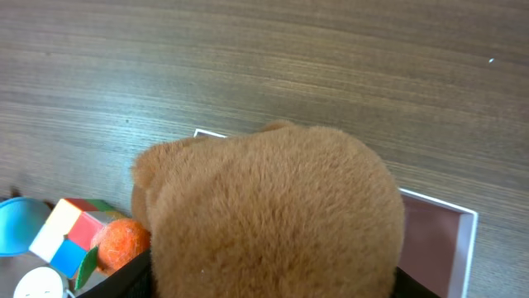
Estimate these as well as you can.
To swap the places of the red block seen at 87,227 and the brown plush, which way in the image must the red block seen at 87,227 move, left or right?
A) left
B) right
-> B) right
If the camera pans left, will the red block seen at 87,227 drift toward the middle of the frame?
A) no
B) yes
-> B) yes
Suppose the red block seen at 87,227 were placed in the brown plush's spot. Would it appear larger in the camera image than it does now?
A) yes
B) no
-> A) yes
